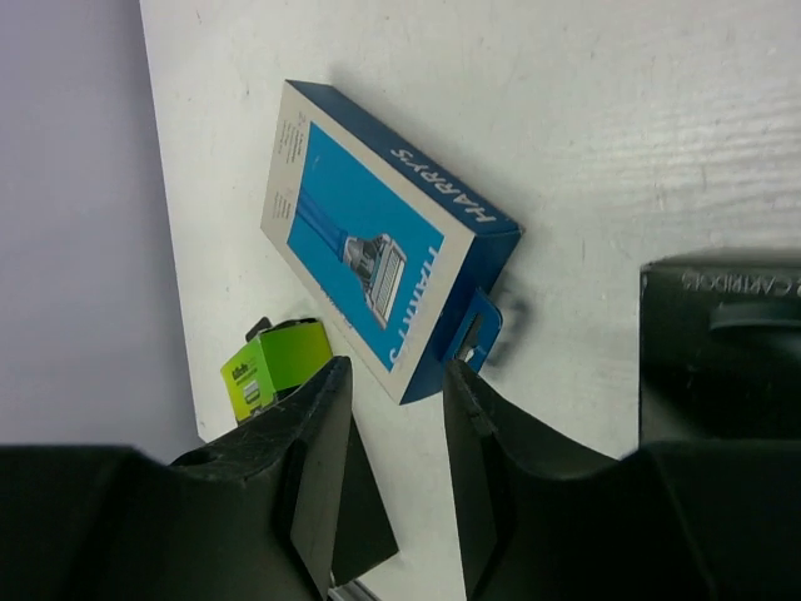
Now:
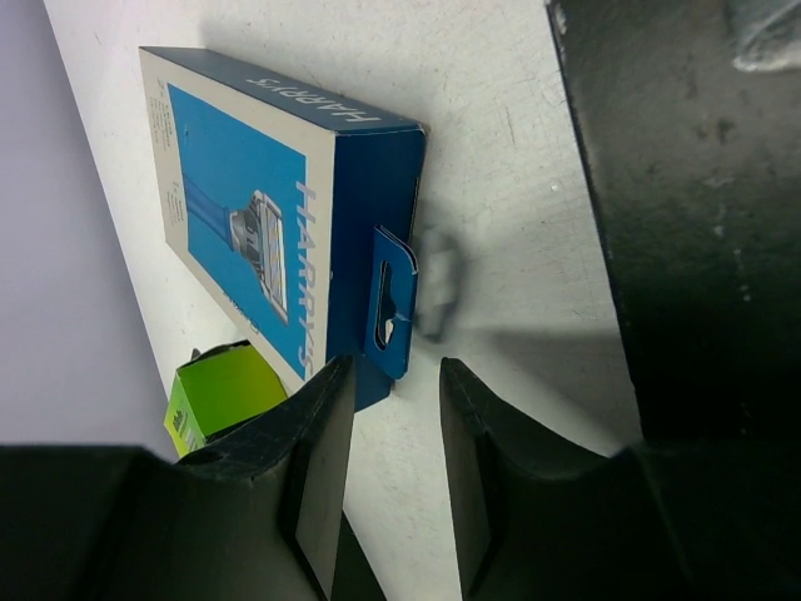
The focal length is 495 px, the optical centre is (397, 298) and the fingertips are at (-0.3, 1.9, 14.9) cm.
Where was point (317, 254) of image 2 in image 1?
[432, 297]
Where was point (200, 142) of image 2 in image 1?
[331, 174]
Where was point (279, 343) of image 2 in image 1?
[372, 341]
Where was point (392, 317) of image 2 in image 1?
[474, 348]
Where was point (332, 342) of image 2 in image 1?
[425, 354]
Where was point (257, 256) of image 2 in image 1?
[368, 275]
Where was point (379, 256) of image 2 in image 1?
[474, 307]
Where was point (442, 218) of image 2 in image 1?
[518, 288]
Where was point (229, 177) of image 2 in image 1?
[354, 211]
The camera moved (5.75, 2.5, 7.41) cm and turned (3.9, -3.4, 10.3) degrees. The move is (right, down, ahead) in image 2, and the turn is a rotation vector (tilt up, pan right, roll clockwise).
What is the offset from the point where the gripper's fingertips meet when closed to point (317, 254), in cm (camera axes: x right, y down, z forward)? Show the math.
Match in image 1: (432, 297)
Lens distortion: small
Corrected for the turn = (432, 297) rotated by (-3.9, 3.4, -10.3) degrees = (464, 322)
Parallax in x = 464 - 317 = 147 px
Pixels from centre = 464 - 397 = 67 px
Depth = (focal length * move right - pixels from centre * move ahead) / parallax = (495 * 5.75 - 67 * 7.41) / 147 = (2846.25 - 496.47) / 147 = 2349.78 / 147 = 16.0 cm
Right of the camera = (x - centre x) * depth / focal length = (317 - 397) * 16.0 / 495 = -2.6 cm
Down from the camera = (y - centre y) * depth / focal length = (254 - 298) * 16.0 / 495 = -1.4 cm
From the fingertips = (right, down, depth) - fingertips = (-2.6, -1.4, 16.0) - (-0.3, 1.9, 14.9) = (-2.3, -3.3, 1.1) cm
Is that point where the fingertips would close? no
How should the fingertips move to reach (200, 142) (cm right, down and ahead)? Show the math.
Match in image 1: (331, 174)
Lens distortion: small
Corrected for the turn = (331, 174) rotated by (-3.9, 3.4, -10.3) degrees = (344, 221)
Parallax in x = 344 - 200 = 144 px
Pixels from centre = 344 - 397 = -53 px
Depth = (focal length * move right - pixels from centre * move ahead) / parallax = (495 * 5.75 - (-53) * 7.41) / 144 = (2846.25 - (-392.73)) / 144 = 3238.98 / 144 = 22.5 cm
Right of the camera = (x - centre x) * depth / focal length = (200 - 397) * 22.5 / 495 = -9.0 cm
Down from the camera = (y - centre y) * depth / focal length = (142 - 298) * 22.5 / 495 = -7.1 cm
From the fingertips = (right, down, depth) - fingertips = (-9.0, -7.1, 22.5) - (-0.3, 1.9, 14.9) = (-8.7, -9.0, 7.6) cm
Is that point where the fingertips would close? no
